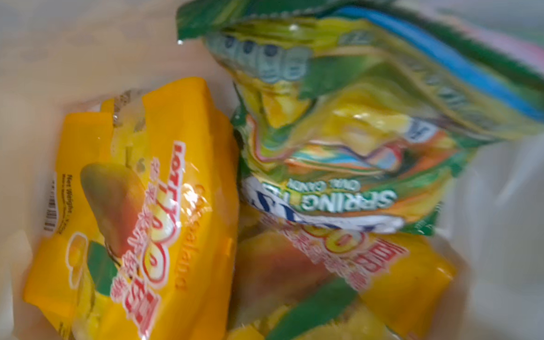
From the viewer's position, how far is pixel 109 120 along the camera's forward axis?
0.191 metres

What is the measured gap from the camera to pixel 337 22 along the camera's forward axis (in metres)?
0.110

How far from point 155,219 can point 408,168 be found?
0.124m

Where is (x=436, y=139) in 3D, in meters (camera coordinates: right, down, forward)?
(0.061, -0.010, 0.147)

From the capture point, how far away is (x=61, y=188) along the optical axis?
0.673 feet

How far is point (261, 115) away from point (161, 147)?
0.056 m

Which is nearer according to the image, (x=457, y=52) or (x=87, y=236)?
(x=457, y=52)

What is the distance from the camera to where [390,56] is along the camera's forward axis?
0.115 metres

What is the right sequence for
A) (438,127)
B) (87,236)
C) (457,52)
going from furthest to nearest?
(87,236)
(438,127)
(457,52)

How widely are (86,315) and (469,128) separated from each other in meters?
0.200

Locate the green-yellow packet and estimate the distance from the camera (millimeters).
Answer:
[343,120], 144 millimeters

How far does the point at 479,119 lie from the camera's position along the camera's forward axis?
119 mm

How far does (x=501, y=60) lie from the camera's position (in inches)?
4.21

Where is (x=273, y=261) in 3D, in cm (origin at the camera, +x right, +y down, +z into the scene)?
(-0.1, 5.6, 20.2)

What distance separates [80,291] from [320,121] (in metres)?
0.172

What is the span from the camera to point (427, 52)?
0.109m

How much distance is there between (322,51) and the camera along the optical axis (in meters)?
0.117

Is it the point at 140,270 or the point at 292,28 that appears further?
the point at 140,270
